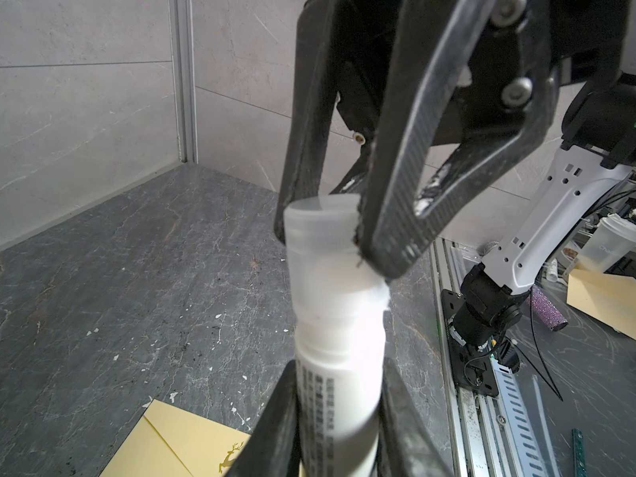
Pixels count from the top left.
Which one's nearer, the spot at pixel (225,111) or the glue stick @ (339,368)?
The glue stick @ (339,368).
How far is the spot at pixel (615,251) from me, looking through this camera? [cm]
Roughly 60.9 cm.
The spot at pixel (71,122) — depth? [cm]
Roughly 51.0 cm.
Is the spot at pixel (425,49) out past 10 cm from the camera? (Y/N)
N.
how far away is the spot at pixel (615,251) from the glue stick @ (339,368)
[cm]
Roughly 92.3 cm.
